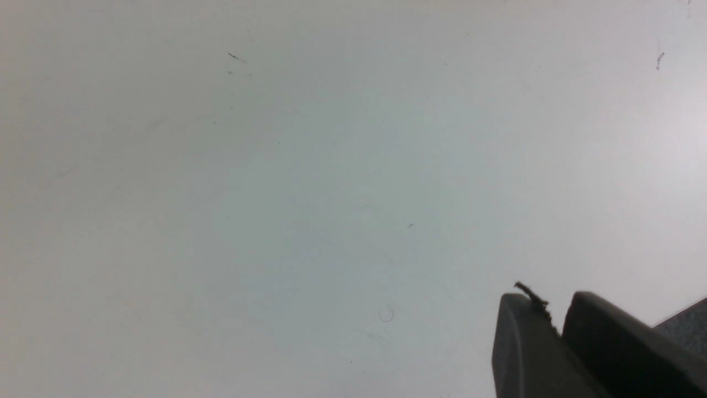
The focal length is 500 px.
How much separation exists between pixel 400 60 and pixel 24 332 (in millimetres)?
321

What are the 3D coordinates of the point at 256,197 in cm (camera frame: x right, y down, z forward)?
(-7.1, -0.5, 35.5)

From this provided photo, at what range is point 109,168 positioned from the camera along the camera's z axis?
1.139 ft

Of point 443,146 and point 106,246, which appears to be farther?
point 443,146

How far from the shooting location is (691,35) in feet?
1.371

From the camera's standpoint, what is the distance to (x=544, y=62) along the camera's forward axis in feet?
1.306

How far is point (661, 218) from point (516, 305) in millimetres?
344

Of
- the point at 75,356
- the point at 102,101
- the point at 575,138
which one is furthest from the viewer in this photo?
the point at 575,138

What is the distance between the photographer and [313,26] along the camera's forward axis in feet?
1.251

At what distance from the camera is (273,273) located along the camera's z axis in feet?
1.139

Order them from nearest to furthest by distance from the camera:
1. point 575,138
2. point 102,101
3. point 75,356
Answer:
point 75,356
point 102,101
point 575,138

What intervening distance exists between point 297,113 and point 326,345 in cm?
16.7

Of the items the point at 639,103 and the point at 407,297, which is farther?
the point at 639,103

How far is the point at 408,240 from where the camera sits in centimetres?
36.2

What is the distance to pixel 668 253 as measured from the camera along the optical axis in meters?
0.383

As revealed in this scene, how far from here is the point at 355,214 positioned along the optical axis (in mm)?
360

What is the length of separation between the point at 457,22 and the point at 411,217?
0.528 feet

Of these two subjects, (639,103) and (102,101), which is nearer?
(102,101)

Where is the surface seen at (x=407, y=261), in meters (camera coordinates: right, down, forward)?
(0.037, 0.040, 0.359)

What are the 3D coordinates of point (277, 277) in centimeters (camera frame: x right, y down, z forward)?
(-5.5, 5.0, 34.7)

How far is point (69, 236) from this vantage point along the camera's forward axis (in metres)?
0.337

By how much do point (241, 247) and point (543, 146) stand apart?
0.239 m

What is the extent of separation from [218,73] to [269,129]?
5.6 centimetres
